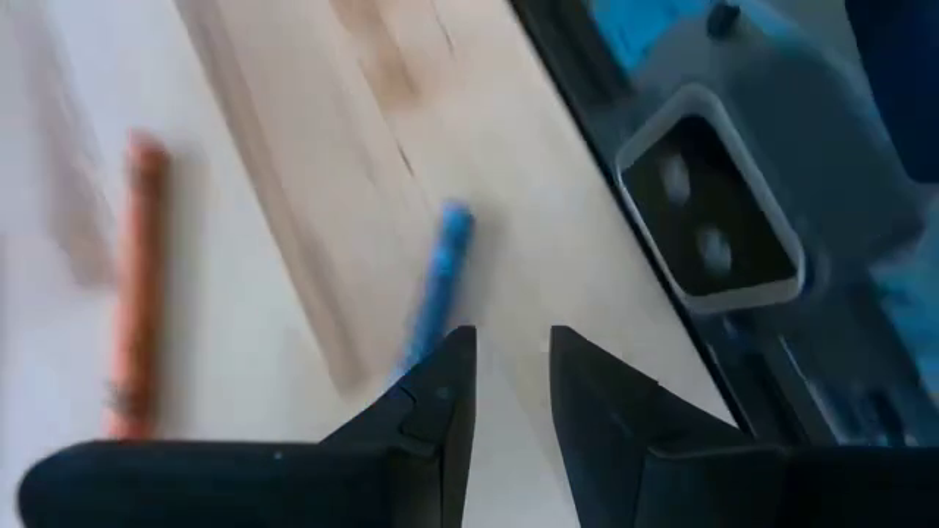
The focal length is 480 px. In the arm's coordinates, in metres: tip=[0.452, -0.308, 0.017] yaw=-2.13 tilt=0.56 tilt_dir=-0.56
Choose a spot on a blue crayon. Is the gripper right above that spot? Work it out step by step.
Blue crayon: at (437, 286)
Where the gripper would land: (510, 353)
Error right in the picture ≈ -0.019 m
Error up in the picture ≈ 0.017 m
Picture right, in the arm's axes = (cos(yaw), sin(yaw)) = (cos(-2.13), sin(-2.13)) = (-0.531, -0.848)
Picture up, in the arm's axes = (-sin(yaw), cos(yaw)) = (0.848, -0.531)
Move = error right · picture right + error up · picture up = -0.019 · (-0.531, -0.848) + 0.017 · (0.848, -0.531) = (0.025, 0.007) m
Target = tip + move = (0.452, -0.308) + (0.025, 0.007) = (0.477, -0.301) m
Length of the move = √(0.025² + 0.007²) = 0.026 m
Lined up (within 0.02 m)? 0.026 ≥ 0.02, so no
